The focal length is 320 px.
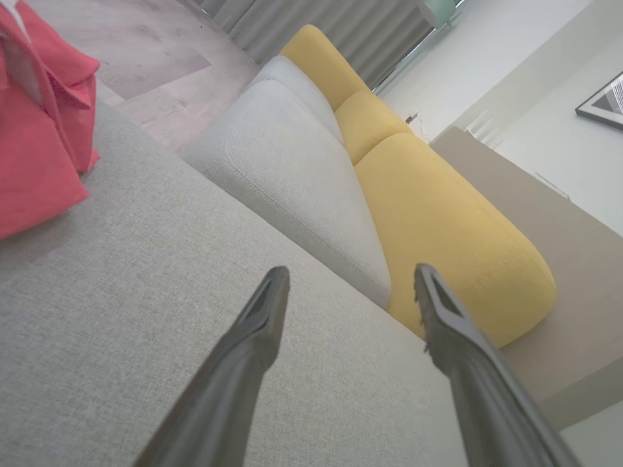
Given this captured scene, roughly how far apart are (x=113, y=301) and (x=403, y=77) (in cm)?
343.8

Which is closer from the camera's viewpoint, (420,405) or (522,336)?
(420,405)

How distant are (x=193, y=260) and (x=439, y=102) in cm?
231.0

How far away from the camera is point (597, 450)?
2.321 ft

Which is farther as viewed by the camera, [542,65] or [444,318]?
[542,65]

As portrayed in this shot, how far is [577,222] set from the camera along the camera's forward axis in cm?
89.4

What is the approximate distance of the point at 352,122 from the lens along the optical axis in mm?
2215

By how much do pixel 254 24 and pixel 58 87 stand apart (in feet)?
12.216

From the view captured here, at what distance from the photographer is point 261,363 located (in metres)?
0.079

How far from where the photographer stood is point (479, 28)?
7.964 feet

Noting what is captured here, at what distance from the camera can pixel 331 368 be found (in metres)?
0.327

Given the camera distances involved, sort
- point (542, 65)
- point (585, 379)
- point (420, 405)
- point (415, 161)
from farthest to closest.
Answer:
point (542, 65), point (415, 161), point (585, 379), point (420, 405)

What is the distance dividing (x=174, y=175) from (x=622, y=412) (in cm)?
118.5

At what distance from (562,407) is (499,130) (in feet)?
5.407

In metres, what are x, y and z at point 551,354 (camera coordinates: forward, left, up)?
(0.743, -0.632, -0.320)

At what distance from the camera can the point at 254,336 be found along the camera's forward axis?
0.078 m

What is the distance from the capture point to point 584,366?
67.3 centimetres

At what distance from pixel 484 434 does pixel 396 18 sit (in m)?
4.051

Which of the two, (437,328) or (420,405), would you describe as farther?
(420,405)

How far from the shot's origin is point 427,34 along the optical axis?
10.984ft

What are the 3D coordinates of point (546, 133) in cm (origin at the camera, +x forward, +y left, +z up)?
(157.9, -126.9, 54.7)

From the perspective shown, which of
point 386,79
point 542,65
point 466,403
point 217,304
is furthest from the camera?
point 386,79

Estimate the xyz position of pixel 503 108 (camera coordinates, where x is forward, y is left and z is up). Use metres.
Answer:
(1.793, -1.154, 0.757)
